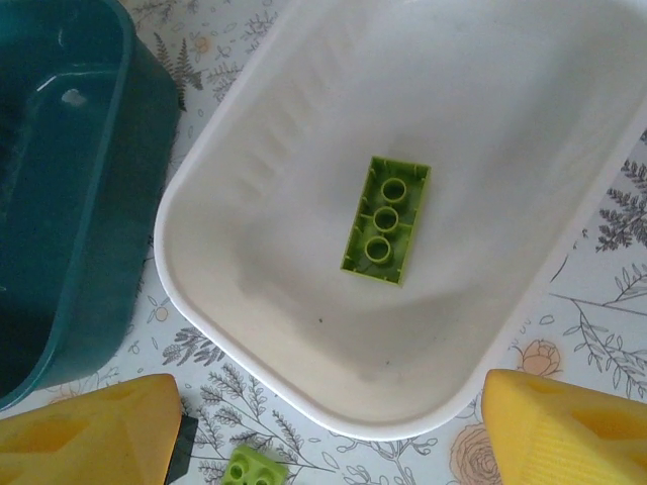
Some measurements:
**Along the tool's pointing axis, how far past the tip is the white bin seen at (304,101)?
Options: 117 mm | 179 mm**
179 mm

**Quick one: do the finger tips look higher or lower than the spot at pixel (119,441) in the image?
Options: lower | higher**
higher

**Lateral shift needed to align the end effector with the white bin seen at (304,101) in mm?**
13 mm to the left

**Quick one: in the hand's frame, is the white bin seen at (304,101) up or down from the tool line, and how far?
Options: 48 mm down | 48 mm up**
48 mm up

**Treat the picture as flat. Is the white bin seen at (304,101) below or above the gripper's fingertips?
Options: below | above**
above

